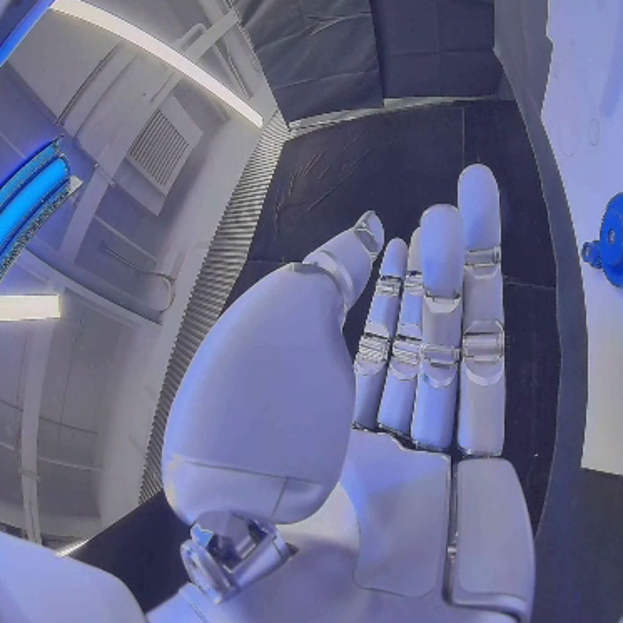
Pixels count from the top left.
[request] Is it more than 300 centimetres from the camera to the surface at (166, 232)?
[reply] No
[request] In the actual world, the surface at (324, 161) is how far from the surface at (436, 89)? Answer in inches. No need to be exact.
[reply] 28
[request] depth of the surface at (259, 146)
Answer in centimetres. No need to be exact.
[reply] 160
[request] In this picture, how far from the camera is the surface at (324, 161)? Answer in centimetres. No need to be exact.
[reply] 113
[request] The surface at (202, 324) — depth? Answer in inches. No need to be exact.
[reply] 48
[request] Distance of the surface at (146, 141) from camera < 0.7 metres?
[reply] No
